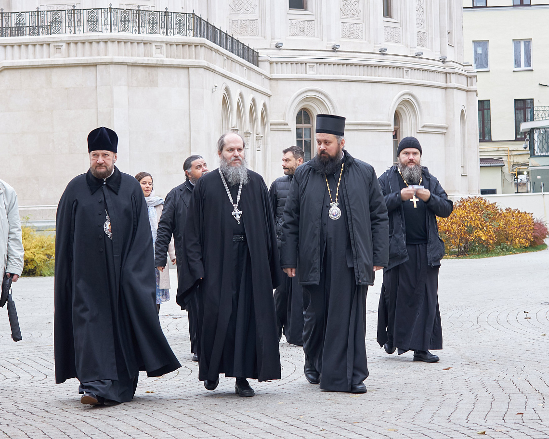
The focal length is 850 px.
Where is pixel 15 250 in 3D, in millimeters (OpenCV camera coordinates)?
(-2329, 280, 7672)

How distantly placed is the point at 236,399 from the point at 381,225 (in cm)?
194

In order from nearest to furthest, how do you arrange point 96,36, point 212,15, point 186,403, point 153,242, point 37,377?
point 186,403 < point 37,377 < point 153,242 < point 96,36 < point 212,15

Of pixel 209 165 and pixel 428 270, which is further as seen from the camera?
pixel 209 165

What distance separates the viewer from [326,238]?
719 centimetres

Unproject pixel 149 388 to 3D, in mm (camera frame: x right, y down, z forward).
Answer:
(-1088, 1464, 7395)

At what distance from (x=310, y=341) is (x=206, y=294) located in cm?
103

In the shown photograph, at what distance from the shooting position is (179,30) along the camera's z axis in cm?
2231

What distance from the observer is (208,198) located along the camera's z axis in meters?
7.11

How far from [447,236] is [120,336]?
17.7 metres

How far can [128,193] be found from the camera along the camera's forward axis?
686cm

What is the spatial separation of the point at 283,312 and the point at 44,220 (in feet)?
42.3

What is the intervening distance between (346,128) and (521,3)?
1159 inches

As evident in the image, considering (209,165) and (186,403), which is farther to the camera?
(209,165)

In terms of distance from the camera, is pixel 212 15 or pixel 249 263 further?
pixel 212 15

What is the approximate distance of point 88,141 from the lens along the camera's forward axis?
6.91 meters

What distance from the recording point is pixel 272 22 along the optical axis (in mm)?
32719

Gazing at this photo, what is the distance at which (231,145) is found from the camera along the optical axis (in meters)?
7.21

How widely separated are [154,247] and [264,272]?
2886 millimetres

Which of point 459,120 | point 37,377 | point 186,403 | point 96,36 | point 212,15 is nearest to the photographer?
point 186,403

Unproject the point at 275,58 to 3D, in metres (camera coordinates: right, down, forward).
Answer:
(0.05, -6.18, 32.59)

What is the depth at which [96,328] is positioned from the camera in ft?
21.3

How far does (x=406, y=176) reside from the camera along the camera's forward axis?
8961 mm
